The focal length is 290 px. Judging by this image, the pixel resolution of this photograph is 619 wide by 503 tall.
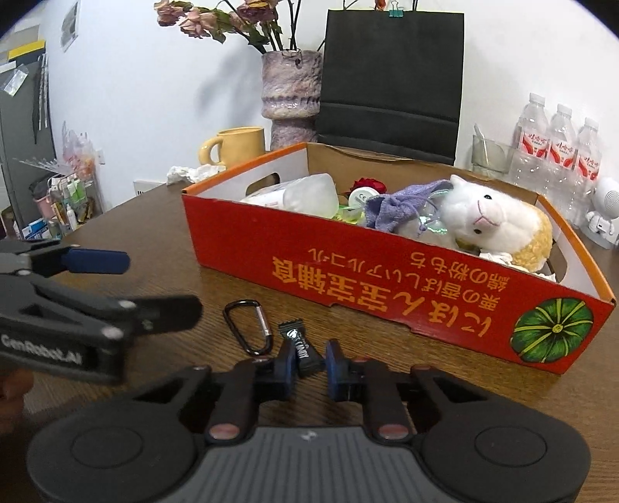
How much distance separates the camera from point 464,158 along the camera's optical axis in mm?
489

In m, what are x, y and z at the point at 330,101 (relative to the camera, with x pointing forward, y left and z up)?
(0.457, -0.035, 0.323)

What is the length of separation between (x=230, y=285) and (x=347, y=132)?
38.8 centimetres

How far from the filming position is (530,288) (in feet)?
0.413

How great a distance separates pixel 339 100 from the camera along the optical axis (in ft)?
1.470

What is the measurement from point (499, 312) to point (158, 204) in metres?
0.447

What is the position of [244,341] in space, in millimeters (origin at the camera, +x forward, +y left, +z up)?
(179, 43, -41)

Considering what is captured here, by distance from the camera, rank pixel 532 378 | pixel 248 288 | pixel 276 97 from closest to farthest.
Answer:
1. pixel 532 378
2. pixel 248 288
3. pixel 276 97

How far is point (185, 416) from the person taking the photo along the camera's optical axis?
0.062 m

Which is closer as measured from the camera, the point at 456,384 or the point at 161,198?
the point at 456,384

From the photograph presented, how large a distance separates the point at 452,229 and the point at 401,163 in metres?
0.163

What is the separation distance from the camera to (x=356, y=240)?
163mm

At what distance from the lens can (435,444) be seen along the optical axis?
0.160 ft

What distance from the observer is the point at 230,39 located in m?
0.561

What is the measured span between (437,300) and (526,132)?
0.454 m

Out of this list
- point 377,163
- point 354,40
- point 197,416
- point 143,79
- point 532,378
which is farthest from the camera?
point 143,79

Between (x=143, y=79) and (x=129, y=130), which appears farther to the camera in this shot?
(x=129, y=130)

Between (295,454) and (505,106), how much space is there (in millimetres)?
627

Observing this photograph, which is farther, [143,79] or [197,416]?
[143,79]

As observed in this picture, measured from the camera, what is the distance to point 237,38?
55.3 cm

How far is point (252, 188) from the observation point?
0.294 meters

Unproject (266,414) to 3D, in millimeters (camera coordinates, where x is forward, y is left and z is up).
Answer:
(141, 24, -73)

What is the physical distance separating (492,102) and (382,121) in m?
0.240
